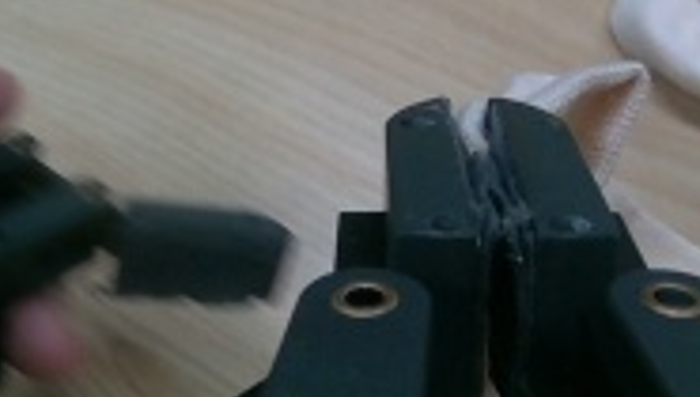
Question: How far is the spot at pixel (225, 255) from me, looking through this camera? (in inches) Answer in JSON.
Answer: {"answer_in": 7.6}

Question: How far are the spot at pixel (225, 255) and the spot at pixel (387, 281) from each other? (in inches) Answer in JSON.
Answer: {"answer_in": 4.9}

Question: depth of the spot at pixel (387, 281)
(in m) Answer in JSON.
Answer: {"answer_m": 0.074}

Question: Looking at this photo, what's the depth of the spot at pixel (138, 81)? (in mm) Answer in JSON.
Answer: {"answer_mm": 299}

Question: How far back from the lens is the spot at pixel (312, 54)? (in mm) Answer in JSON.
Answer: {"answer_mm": 285}

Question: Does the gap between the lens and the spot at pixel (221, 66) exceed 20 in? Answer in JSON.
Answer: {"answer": false}

